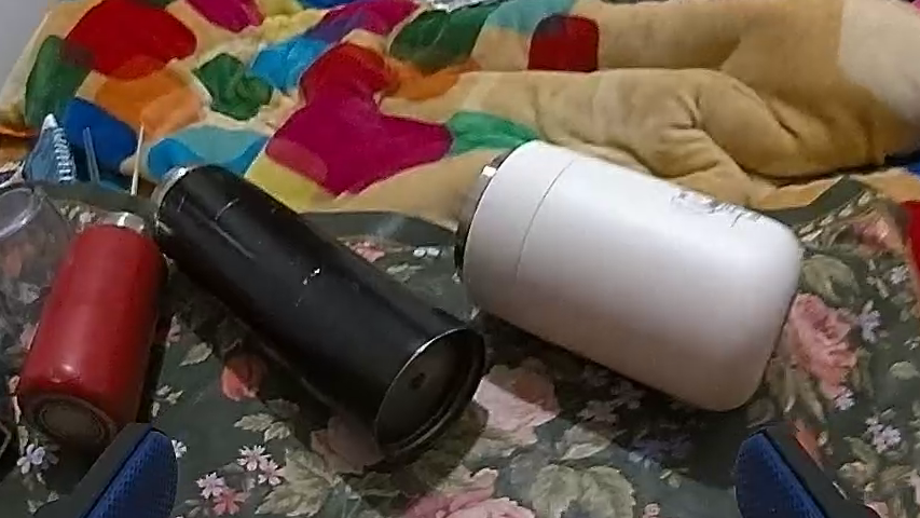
To pick up the white flask, how wide is it across? Reply in plain English. Answer: Side to side, the width of the white flask is about 8.1 centimetres.
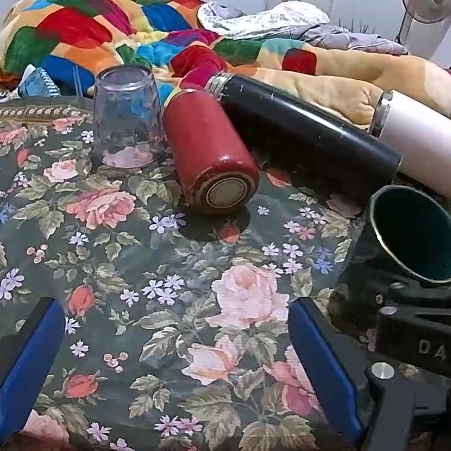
To pick up the red flask @ (211, 151), how wide is it across? Reply in plain English. Answer: Side to side, the width of the red flask @ (211, 151) is about 5.7 centimetres.
